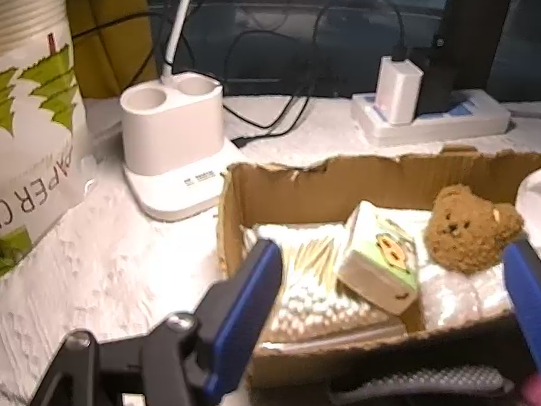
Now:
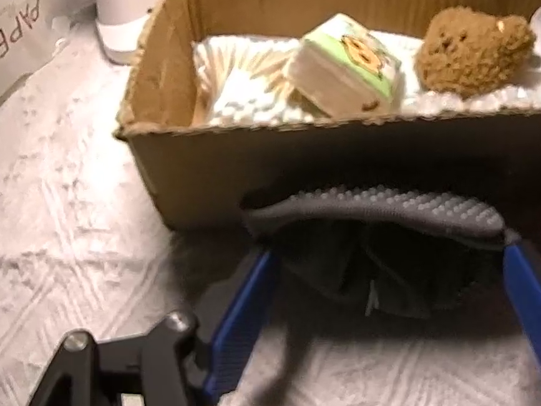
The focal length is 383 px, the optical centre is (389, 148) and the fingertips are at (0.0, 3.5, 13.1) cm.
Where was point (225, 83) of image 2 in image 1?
[286, 279]
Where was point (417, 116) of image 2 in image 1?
[449, 325]
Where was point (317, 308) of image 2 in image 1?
out of view
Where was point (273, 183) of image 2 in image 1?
[349, 370]
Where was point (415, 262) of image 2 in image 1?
out of view
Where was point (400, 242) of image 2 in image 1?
[434, 397]
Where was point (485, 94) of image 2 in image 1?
[484, 270]
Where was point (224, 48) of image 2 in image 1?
[273, 238]
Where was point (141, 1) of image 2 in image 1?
[173, 159]
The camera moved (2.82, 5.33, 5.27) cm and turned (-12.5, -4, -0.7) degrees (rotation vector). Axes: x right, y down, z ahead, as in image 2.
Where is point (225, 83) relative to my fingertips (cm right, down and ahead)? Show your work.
Match in image 1: (286, 279)
Lens distortion: too large to triangulate
Depth by eye ≈ 15.2 cm
Right of the camera ≈ -7.0 cm
Down from the camera ≈ -2.8 cm
Offset = (right, down, depth) − fingertips = (-7.0, -2.8, 15.2) − (0.0, 3.5, 13.1) = (-7.0, -6.3, 2.1) cm
Between the fingers? no
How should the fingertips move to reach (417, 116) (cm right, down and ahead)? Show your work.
Match in image 1: (449, 325)
Lens distortion: too large to triangulate
Depth by eye ≈ 11.1 cm
Right of the camera = (x − centre x) × depth / focal length = (417 − 389) × 11.1 / 383 = 0.8 cm
Down from the camera = (y − centre y) × depth / focal length = (116 − 148) × 11.1 / 383 = -0.9 cm
Offset = (right, down, depth) − fingertips = (0.8, -0.9, 11.1) − (0.0, 3.5, 13.1) = (0.8, -4.4, -2.0) cm
Between the fingers? no
